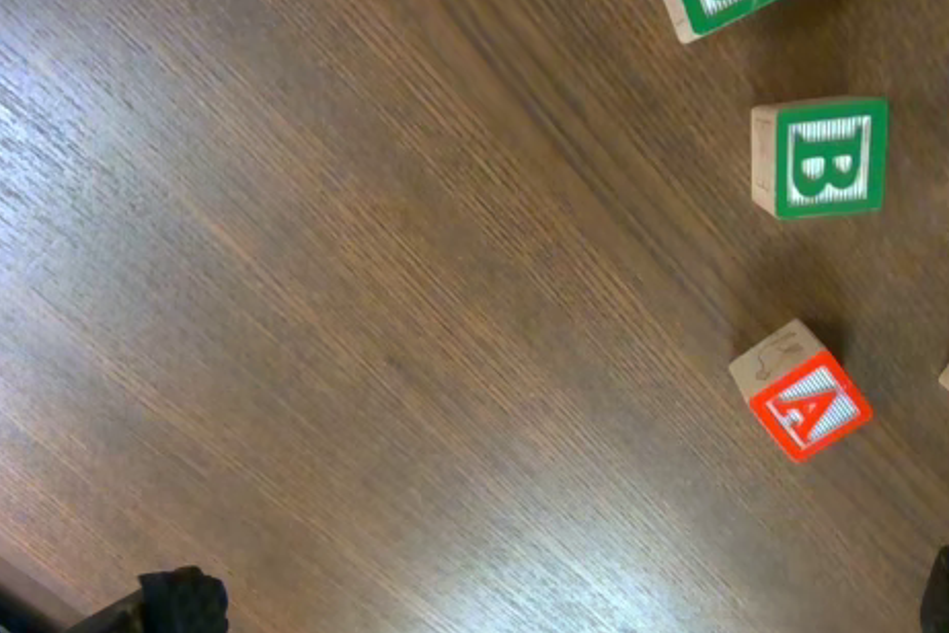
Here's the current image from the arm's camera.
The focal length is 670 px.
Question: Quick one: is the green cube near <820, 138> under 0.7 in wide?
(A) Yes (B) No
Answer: (B) No

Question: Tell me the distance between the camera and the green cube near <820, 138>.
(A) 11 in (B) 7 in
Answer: (B) 7 in

